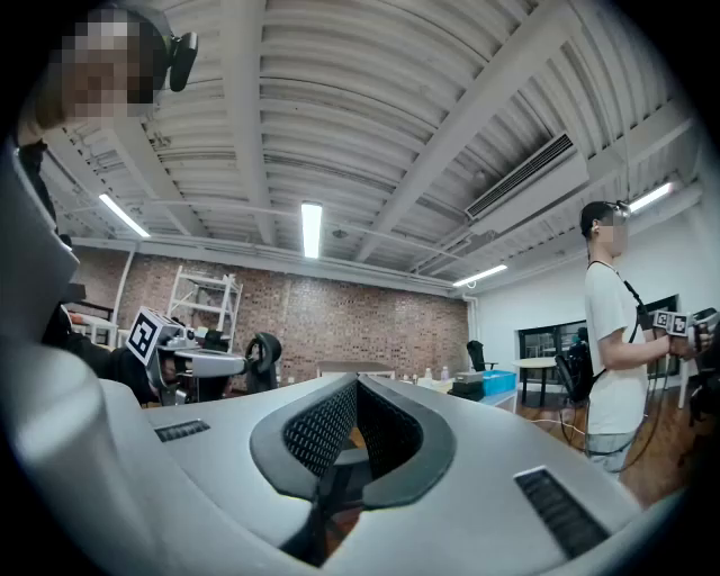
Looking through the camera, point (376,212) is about 2898 mm away.
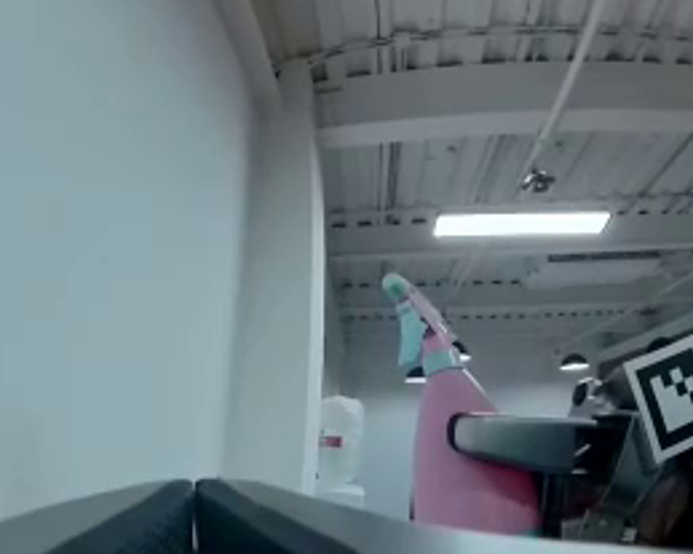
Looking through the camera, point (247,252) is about 2301 mm away.
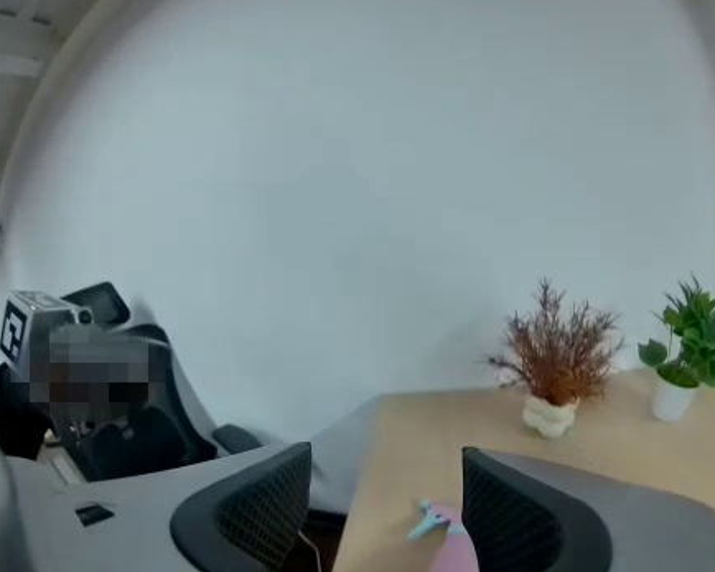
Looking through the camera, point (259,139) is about 779 mm away.
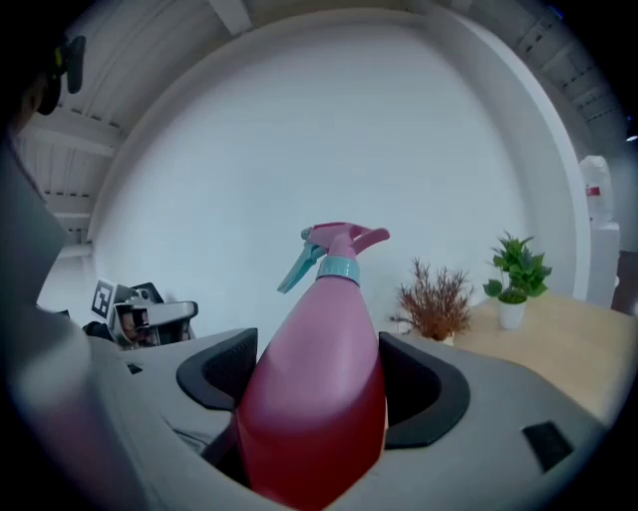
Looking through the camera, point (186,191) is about 828 mm away.
